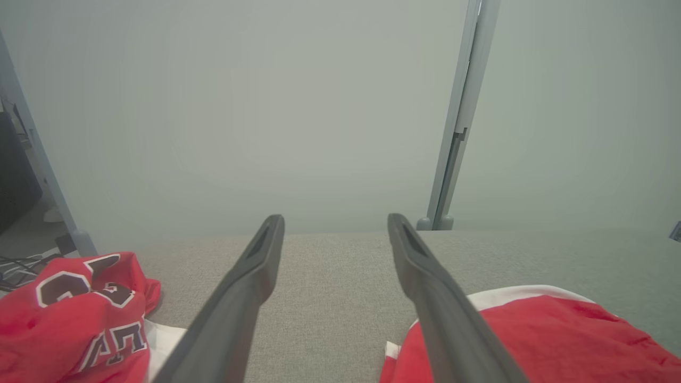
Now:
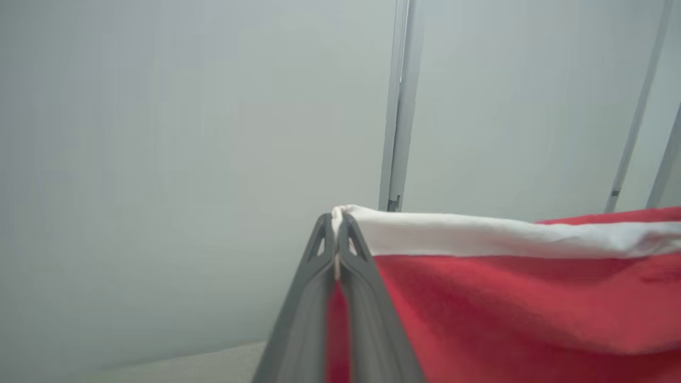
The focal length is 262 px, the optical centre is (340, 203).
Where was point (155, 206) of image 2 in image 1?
[250, 131]
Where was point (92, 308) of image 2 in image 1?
[204, 210]
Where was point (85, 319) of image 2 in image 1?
[199, 219]
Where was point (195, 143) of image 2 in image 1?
[282, 76]
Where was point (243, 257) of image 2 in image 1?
[316, 181]
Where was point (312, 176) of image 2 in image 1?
[380, 110]
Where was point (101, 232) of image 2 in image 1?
[211, 150]
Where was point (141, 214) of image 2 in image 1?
[240, 137]
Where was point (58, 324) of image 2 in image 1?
[180, 221]
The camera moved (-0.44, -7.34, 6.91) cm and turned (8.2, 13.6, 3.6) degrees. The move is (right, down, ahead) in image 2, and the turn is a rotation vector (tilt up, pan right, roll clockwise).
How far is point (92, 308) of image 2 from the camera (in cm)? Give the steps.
Same point in image 1: (204, 210)
Lens distortion: too large to triangulate
Depth ≈ 49.3 cm
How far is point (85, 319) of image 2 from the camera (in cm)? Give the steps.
Same point in image 1: (199, 219)
Lens distortion: too large to triangulate
Depth ≈ 49.3 cm
